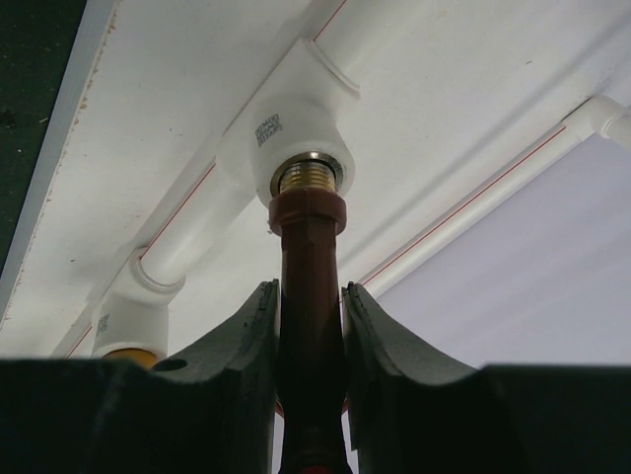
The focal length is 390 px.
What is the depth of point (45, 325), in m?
0.24
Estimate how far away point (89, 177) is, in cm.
16.0
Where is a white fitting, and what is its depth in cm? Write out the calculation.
Pixel: (132, 315)
Edge pixels: (103, 299), (167, 315)
Apparent size = sqrt((167 - 103)^2 + (315 - 299)^2) = 66 px
Actual size ≈ 3.5 cm
Distance from the camera = focal length * actual size / apparent size = 390 * 3.5 / 66 = 20.7 cm
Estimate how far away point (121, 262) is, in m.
0.23
